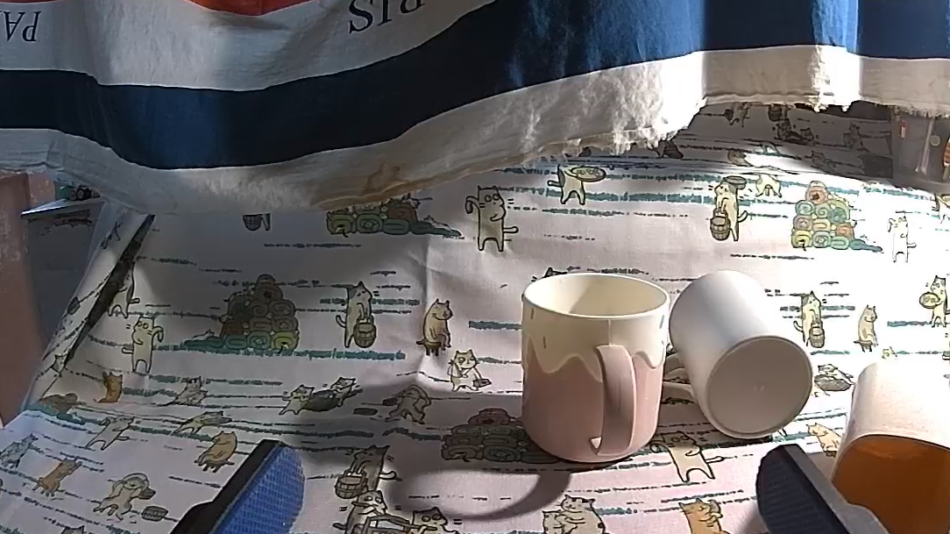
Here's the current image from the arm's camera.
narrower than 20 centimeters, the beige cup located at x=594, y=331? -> Yep.
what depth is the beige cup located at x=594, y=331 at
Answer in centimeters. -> Roughly 26 centimeters.
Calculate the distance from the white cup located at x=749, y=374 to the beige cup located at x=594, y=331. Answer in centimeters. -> Close to 11 centimeters.
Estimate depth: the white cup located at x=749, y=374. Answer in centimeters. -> Somewhere near 29 centimeters.
